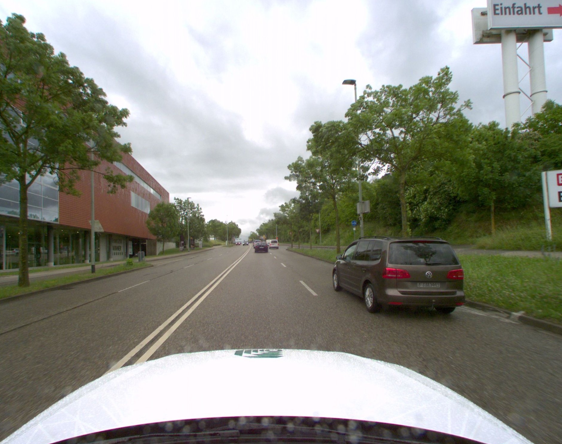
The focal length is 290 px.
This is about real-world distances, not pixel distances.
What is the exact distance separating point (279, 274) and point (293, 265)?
191 inches

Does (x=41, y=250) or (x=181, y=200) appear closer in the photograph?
(x=41, y=250)

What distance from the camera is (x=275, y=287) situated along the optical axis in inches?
368

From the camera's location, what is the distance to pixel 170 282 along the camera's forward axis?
11314 millimetres

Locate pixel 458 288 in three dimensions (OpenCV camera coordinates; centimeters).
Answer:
(300, 114, 523)

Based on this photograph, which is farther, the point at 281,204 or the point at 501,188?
the point at 281,204

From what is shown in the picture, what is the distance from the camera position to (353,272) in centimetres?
723

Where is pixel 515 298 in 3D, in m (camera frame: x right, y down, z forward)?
(4.72, 1.56, 6.32)

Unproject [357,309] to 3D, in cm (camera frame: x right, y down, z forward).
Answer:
(163, 191, 646)

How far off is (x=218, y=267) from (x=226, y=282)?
648 cm

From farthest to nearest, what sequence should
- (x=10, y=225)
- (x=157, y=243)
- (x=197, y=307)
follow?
(x=157, y=243) > (x=10, y=225) > (x=197, y=307)

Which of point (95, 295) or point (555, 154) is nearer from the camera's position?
point (95, 295)

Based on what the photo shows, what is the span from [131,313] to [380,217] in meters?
33.6

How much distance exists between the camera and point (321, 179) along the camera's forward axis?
66.4 feet

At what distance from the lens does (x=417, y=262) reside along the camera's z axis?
5.63 m

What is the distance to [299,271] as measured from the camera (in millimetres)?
14178

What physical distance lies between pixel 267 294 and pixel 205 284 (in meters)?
3.06

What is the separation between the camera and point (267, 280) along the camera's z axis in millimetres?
11021

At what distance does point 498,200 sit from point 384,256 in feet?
72.1

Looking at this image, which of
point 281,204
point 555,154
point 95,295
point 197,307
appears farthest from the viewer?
point 281,204

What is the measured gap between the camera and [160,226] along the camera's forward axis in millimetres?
44418

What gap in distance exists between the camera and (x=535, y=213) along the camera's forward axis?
71.8 feet

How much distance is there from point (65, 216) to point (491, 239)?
3392 cm
